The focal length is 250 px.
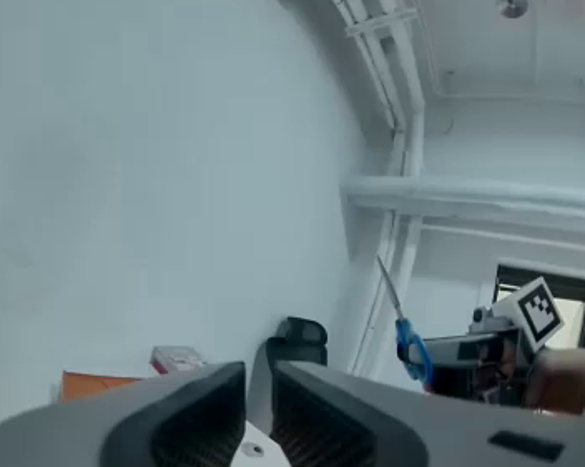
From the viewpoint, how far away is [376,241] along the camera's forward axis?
2.08 meters

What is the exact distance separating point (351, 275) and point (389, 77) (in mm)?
1530

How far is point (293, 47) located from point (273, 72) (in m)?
0.28

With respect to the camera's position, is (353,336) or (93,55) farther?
(353,336)

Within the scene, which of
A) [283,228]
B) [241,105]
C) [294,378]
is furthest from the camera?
[283,228]

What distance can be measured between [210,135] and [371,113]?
1.89m

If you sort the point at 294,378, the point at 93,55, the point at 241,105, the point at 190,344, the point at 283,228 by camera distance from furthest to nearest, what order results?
the point at 283,228 > the point at 241,105 > the point at 190,344 > the point at 93,55 > the point at 294,378

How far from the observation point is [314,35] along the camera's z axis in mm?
1408

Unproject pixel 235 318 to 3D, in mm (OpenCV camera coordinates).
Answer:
(-266, 404, 1125)

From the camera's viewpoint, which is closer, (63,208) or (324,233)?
(63,208)

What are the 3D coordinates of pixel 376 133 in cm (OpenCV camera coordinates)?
(77.7, -90.6, 220.2)

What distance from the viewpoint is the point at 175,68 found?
29.04 inches

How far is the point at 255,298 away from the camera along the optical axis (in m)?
1.22

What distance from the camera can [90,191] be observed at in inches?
22.76

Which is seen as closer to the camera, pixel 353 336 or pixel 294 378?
pixel 294 378

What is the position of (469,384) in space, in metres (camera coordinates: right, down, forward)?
(0.210, 0.170, 0.238)

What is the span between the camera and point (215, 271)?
3.270 ft

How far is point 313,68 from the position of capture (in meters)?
1.42

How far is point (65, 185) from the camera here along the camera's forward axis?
1.699ft

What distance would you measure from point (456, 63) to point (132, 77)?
2361 mm

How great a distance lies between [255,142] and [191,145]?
0.34m

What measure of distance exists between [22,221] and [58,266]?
162 millimetres

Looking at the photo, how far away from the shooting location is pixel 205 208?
92.5 centimetres
